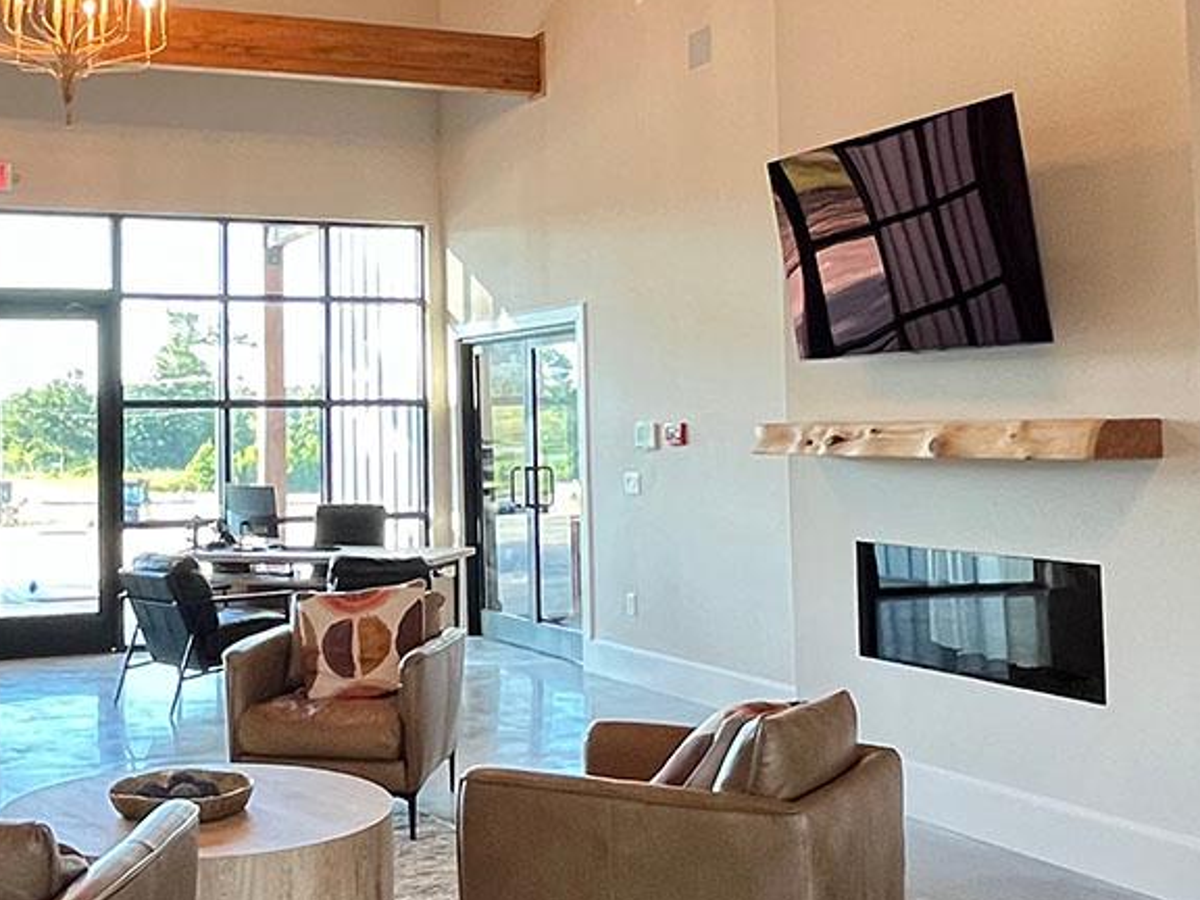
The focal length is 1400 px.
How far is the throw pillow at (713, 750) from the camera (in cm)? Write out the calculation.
Opposite edges: (651, 781), (791, 704)
Actual size ≈ 37.0 cm
Size in pixels = √((791 - 651)² + (781 - 704)²) = 160 px
Depth = focal length × actual size / size in pixels = 1400 × 37.0 / 160 = 323.8 cm
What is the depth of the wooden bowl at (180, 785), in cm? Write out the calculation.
Opposite edges: (108, 792), (251, 795)
Actual size ≈ 38.7 cm
Size in pixels = √((251 - 108)² + (795 - 792)²) = 143 px
Depth = focal length × actual size / size in pixels = 1400 × 38.7 / 143 = 378.9 cm
